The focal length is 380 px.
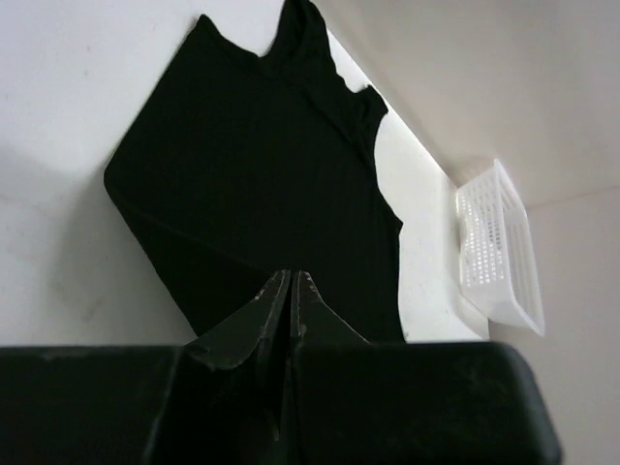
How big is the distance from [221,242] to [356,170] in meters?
0.285

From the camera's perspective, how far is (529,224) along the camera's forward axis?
38.23 inches

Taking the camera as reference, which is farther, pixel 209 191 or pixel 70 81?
pixel 209 191

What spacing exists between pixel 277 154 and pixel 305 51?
0.639 feet

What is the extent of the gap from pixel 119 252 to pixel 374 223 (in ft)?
1.253

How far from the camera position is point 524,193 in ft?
3.051

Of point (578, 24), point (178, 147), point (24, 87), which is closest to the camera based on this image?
point (24, 87)

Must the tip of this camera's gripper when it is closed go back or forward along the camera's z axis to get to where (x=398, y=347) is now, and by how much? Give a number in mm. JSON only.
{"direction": "back", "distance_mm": 116}

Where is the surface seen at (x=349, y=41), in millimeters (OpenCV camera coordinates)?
(80, -337, 643)

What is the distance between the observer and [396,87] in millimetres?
721

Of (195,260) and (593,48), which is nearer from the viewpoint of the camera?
(195,260)

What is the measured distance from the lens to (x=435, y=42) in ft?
2.069

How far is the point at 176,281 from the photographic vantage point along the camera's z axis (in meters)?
0.308

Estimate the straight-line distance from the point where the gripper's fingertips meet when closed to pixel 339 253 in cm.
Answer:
34.4

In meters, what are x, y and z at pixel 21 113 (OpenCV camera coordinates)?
(-0.193, -0.085, 0.256)

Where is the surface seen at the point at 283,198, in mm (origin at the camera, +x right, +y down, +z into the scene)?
(-22, -46, 434)

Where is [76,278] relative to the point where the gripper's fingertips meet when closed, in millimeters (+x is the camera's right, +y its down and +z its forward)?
(-152, 11, 110)

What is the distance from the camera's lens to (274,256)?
0.401 metres

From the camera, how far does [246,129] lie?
41.5cm

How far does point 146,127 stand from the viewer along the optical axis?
1.065 feet

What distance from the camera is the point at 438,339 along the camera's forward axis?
2.150 ft

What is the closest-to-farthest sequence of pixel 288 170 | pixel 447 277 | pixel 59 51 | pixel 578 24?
pixel 59 51, pixel 288 170, pixel 578 24, pixel 447 277

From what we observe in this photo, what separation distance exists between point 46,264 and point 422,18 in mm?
626

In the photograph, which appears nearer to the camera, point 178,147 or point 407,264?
point 178,147

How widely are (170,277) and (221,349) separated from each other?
249mm

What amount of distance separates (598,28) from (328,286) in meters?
0.575

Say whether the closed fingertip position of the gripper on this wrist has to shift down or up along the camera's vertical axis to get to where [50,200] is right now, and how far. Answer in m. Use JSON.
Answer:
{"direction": "up", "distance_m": 0.043}
